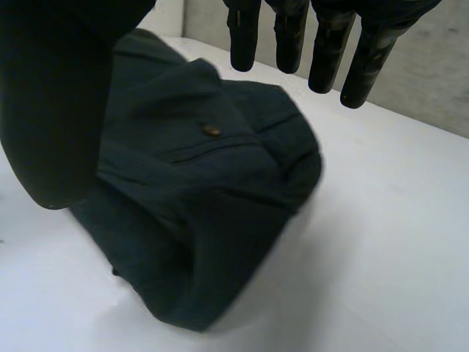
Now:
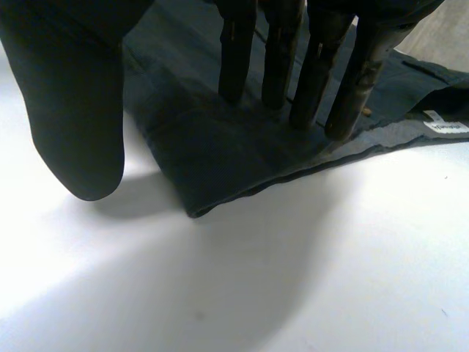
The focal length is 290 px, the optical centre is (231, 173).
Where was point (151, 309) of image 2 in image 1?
out of view
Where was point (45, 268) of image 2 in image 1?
out of view
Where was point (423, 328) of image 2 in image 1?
out of view
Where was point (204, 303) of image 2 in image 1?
out of view
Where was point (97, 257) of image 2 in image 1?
out of view
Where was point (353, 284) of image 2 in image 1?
out of view
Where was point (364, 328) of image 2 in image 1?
out of view
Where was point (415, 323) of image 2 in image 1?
out of view
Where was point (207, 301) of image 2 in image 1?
out of view
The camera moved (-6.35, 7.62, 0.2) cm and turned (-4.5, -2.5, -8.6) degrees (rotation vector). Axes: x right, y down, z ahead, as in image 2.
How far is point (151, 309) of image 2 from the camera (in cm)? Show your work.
In image 1: out of view, so can't triangulate
Depth ≈ 16.7 cm
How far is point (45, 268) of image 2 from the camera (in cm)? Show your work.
In image 1: out of view, so can't triangulate
Depth ≈ 17.1 cm
